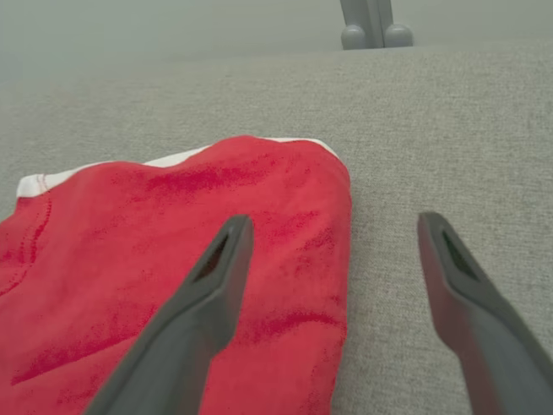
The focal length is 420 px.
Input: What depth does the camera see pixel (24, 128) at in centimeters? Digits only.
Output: 39.7
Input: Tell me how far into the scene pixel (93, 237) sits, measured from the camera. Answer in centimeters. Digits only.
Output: 18.3
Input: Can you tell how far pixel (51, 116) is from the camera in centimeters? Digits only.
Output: 40.0
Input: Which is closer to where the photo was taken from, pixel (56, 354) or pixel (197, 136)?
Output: pixel (56, 354)
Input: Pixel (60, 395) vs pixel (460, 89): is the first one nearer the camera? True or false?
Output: True.
